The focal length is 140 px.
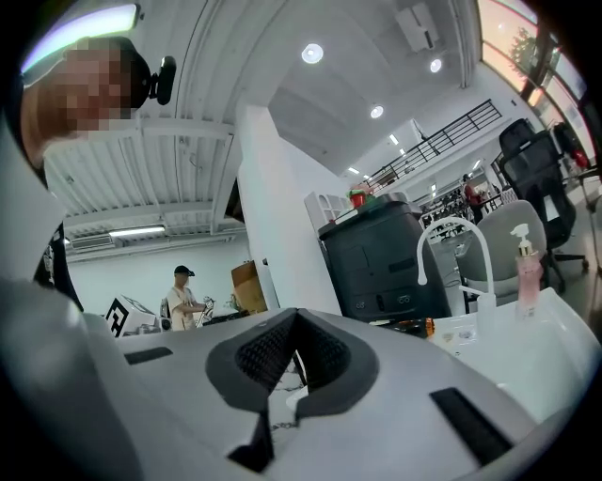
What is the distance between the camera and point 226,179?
2.05 m

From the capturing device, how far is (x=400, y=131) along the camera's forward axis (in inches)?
159.13

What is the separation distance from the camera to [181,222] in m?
2.89

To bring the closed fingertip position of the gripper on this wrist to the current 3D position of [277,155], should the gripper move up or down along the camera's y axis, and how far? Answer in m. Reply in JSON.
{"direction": "up", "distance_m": 0.651}

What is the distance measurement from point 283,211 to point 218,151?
69.93 inches

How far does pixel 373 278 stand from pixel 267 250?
61.1 centimetres

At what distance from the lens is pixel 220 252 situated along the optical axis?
12.481 ft

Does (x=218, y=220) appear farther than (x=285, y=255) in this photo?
Yes

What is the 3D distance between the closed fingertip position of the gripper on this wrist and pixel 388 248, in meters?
0.67

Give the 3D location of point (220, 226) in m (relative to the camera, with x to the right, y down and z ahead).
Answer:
(-2.132, -0.325, 3.493)

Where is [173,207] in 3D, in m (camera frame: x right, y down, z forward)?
(-2.498, -0.629, 2.218)

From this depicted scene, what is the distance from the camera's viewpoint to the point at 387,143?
14.901 ft

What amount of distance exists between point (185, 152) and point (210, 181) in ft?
2.44

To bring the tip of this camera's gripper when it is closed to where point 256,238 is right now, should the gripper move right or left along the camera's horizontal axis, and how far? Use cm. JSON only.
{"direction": "left", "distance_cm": 52.2}

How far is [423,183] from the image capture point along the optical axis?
13.491 feet

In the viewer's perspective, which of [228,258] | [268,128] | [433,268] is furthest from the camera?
[228,258]

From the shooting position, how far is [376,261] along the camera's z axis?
659 millimetres

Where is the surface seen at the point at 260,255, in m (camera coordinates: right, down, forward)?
(-0.475, 0.186, 1.618)

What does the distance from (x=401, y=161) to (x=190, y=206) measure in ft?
22.38

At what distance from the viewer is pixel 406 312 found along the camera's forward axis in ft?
1.80

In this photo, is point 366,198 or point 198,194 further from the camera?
point 198,194

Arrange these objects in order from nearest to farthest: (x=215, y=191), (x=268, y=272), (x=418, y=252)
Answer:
(x=418, y=252) < (x=268, y=272) < (x=215, y=191)

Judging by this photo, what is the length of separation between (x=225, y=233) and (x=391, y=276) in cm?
406.7

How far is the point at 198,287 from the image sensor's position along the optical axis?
321.9cm

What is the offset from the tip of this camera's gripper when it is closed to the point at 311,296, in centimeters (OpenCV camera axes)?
(6.3, 24.3, 59.7)

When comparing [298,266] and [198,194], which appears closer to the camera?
[298,266]

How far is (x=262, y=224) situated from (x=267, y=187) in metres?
0.23
